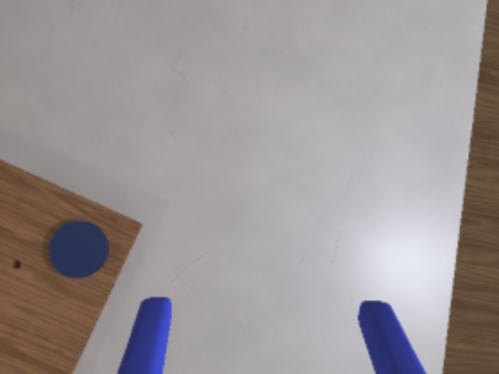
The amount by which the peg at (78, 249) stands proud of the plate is 0.7 centimeters.
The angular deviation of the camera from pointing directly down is 8 degrees.
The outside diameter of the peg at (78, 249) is 4.6 centimeters.
